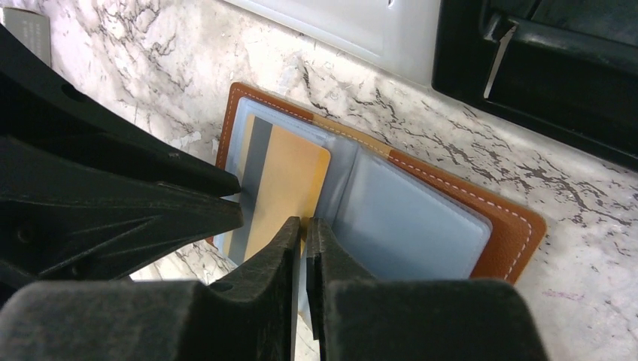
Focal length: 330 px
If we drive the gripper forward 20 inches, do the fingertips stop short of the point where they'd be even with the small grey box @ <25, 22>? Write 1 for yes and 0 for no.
0
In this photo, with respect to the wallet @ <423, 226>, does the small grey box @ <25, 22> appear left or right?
left
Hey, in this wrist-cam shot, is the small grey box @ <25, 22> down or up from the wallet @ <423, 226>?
up
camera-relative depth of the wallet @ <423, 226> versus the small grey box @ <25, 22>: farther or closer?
closer
